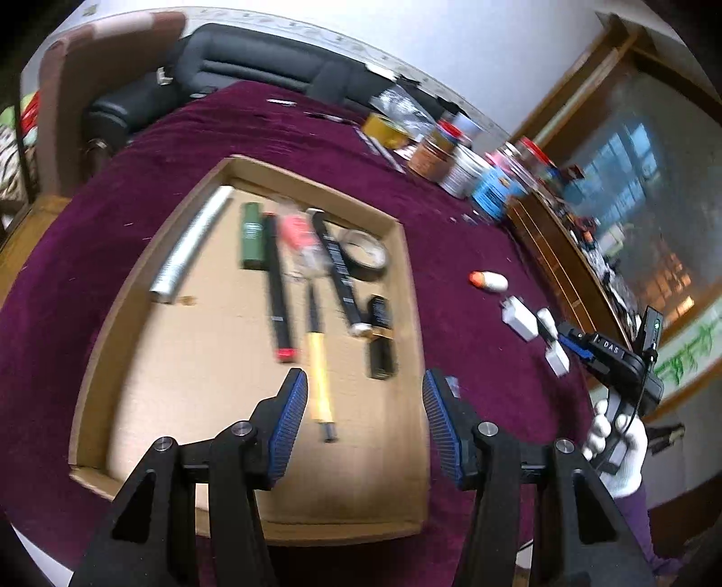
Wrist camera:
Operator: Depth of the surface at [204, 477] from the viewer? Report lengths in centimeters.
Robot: 6.2
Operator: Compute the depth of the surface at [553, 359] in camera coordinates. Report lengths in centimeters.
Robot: 39.0
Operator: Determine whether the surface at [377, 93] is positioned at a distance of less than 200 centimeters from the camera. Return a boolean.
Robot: True
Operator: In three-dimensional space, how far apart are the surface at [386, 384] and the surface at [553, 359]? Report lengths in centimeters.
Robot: 35.6
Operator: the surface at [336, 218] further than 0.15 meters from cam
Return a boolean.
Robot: True
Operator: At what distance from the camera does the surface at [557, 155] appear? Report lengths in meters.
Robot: 1.175
